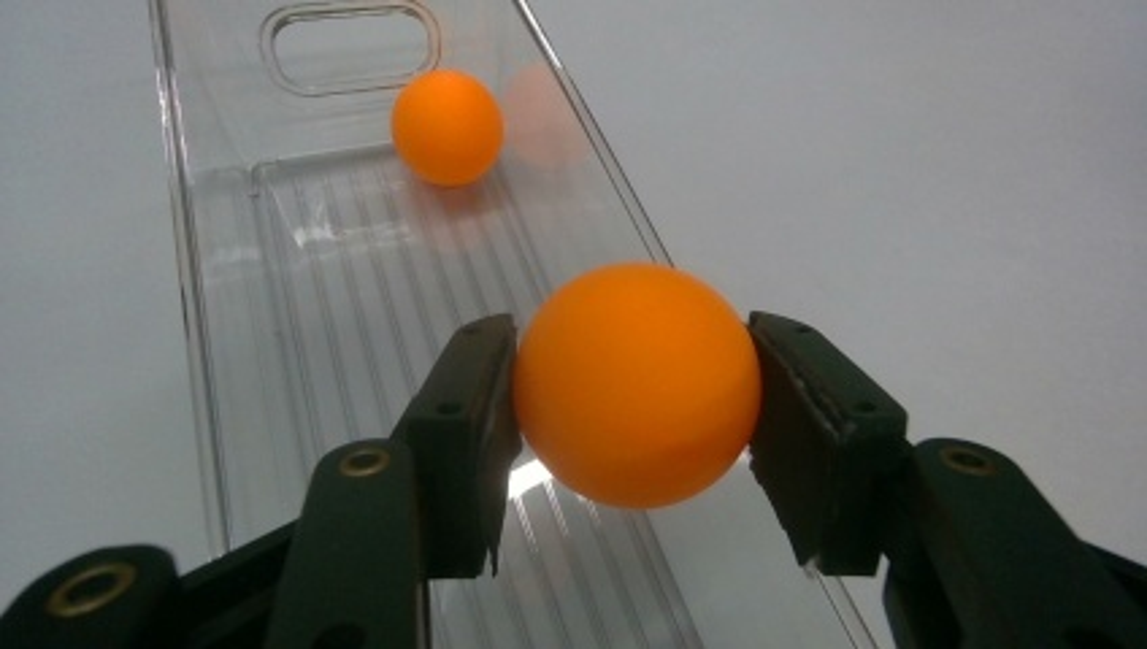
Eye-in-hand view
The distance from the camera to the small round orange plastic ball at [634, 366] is 8.1 cm.
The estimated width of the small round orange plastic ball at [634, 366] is 3.6 cm.
